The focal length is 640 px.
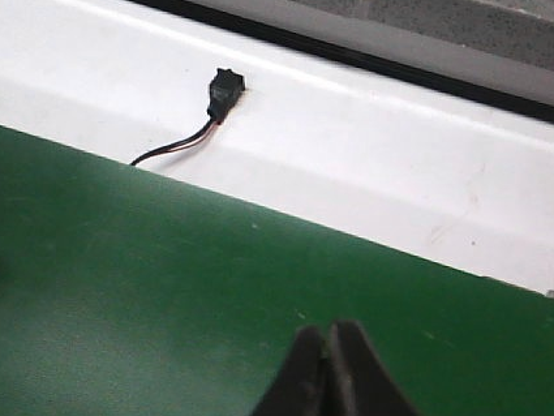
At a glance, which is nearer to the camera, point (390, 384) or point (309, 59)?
point (390, 384)

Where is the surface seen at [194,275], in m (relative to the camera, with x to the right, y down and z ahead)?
(-0.040, 0.034, 0.322)

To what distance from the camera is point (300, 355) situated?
99mm

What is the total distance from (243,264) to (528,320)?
14.3 centimetres

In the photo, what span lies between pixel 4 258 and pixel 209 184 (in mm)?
138

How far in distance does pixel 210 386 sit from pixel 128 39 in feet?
0.99

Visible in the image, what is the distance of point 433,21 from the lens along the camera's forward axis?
40.5cm

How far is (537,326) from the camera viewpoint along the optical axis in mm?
301

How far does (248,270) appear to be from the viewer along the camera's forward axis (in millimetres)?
322

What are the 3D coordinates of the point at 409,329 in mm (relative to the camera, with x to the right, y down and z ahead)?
(64, 58, 303)

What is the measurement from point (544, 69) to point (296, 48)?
0.18 m

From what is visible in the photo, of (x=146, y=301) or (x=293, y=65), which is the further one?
(x=293, y=65)

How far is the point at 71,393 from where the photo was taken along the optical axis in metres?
0.30

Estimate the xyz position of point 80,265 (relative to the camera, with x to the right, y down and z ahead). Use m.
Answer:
(-0.097, 0.028, 0.327)

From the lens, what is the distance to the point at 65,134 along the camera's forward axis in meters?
0.45

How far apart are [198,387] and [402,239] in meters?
0.17

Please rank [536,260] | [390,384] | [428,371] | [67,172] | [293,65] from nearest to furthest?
[390,384] → [428,371] → [67,172] → [536,260] → [293,65]

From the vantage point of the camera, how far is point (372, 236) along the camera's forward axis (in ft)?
1.33

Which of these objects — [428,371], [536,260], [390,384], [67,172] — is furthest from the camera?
[536,260]

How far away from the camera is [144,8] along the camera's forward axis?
0.52m

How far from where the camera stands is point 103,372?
300mm

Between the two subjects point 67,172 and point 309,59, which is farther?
point 309,59

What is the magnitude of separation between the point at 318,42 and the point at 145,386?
0.30 metres
